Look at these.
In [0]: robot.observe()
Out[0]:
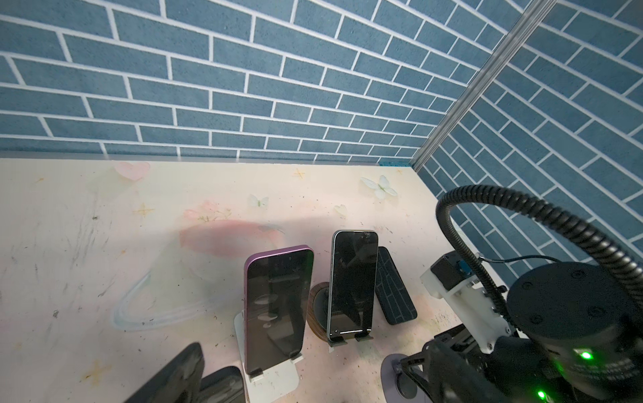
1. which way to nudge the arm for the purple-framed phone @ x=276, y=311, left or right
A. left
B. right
A. left
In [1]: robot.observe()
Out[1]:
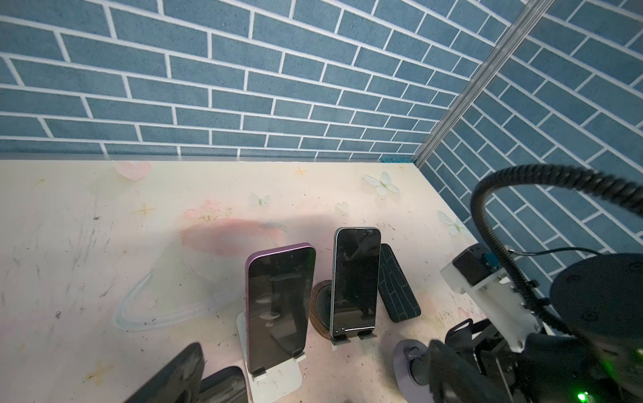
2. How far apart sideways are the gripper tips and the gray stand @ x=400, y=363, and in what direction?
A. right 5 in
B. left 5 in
A. right 5 in
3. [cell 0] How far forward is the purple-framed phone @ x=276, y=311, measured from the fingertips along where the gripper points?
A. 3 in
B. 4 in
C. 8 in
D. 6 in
B. 4 in
